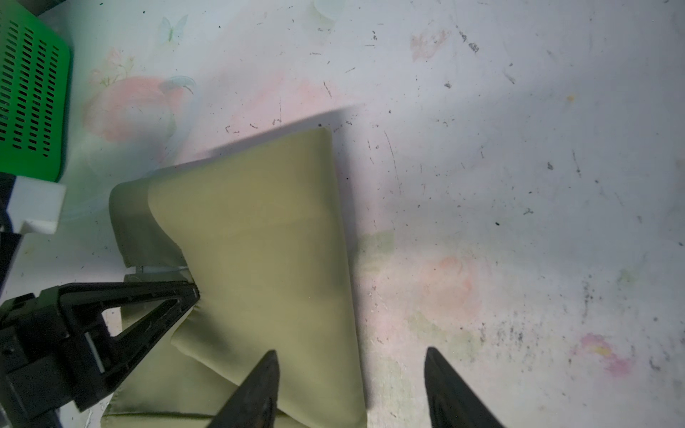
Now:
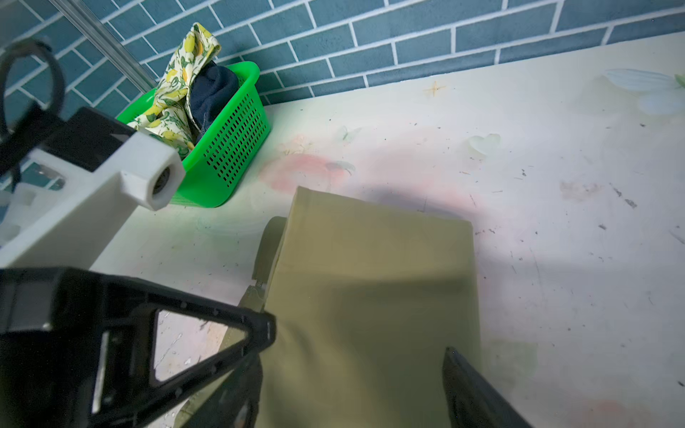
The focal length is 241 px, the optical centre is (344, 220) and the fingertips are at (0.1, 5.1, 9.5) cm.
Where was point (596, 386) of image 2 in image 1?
[438, 248]
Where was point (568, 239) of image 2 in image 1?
[417, 110]
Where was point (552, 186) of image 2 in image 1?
[403, 46]
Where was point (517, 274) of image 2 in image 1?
[375, 164]
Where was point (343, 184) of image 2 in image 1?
[187, 109]
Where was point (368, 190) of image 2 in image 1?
[217, 109]
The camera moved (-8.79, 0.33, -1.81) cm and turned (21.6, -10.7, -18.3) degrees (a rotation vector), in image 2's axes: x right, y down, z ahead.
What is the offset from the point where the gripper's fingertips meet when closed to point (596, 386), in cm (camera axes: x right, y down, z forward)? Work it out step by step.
Same point in image 1: (438, 248)
Lens distortion: small
Without the rotation = (438, 248) rotated by (-21.6, 10.7, 18.3) degrees = (481, 404)
Shift in x = 481 - 596 = -115 px
Pixels from centre = 481 - 344 = 137 px
Depth = (focal length * move right - pixels from centre * move ahead) / shift = (241 * (-8.79) - 137 * (-1.81)) / (-115) = (-2118.39 - (-247.97)) / (-115) = -1870.42 / (-115) = 16.3 cm
Right of the camera: about 17.2 cm
Down from the camera: about 10.5 cm
From the fingertips = (right, down, depth) - fingertips = (17.2, 10.5, 16.3) - (0.1, 5.1, 9.5) = (17.1, 5.4, 6.8) cm
Between the fingers? no
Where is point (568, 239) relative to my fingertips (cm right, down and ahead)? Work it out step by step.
Same point in image 1: (417, 110)
Lens distortion: small
Without the rotation = (417, 110) rotated by (-21.6, 10.7, 18.3) degrees = (479, 237)
Shift in x = 479 - 568 = -89 px
Pixels from centre = 479 - 344 = 135 px
Depth = (focal length * move right - pixels from centre * move ahead) / shift = (241 * (-8.79) - 135 * (-1.81)) / (-89) = (-2118.39 - (-244.35)) / (-89) = -1874.04 / (-89) = 21.1 cm
Right of the camera: about 19.6 cm
Down from the camera: about 1.5 cm
From the fingertips = (right, down, depth) - fingertips = (19.6, 1.5, 21.1) - (0.1, 5.1, 9.5) = (19.5, -3.6, 11.6) cm
Between the fingers? no
